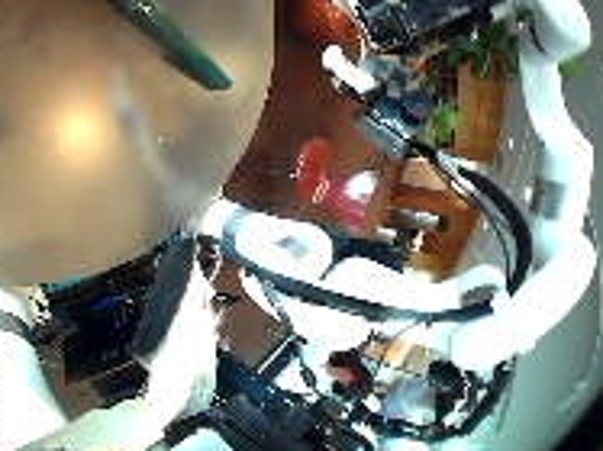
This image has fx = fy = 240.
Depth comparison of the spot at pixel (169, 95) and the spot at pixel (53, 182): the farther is the spot at pixel (169, 95).
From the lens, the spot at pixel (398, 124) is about 22.3 cm away.
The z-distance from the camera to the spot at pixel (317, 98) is 220.2 cm.
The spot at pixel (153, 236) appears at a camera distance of 38.8 cm.
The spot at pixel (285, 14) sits 142.9 cm from the camera.
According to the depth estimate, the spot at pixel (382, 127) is 23.5 cm from the camera.
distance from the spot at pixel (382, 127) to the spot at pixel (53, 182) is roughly 40.7 cm
